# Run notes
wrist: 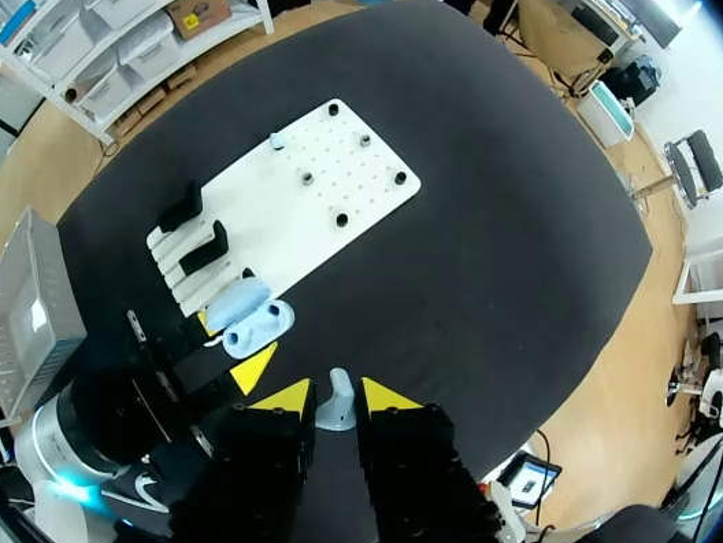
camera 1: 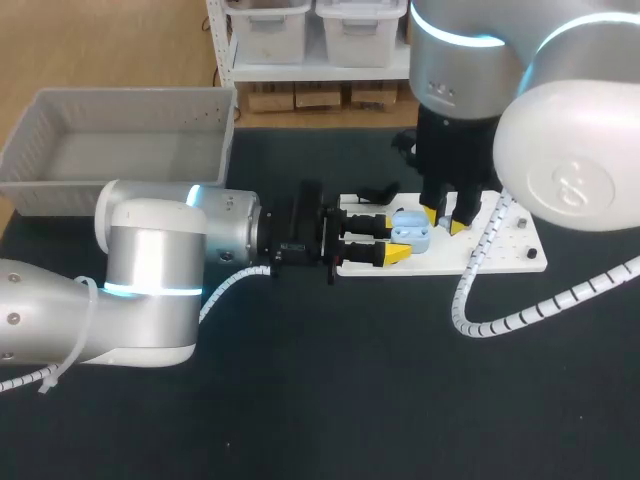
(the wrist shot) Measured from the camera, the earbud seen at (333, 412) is 9.1 cm away.
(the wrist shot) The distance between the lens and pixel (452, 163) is 31.8 cm.
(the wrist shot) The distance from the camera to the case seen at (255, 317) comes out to 17.1 cm.
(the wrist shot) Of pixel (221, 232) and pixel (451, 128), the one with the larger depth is pixel (451, 128).
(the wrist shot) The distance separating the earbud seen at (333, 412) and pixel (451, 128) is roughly 35.1 cm.
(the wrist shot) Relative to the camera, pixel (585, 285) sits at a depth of 31.0 cm.
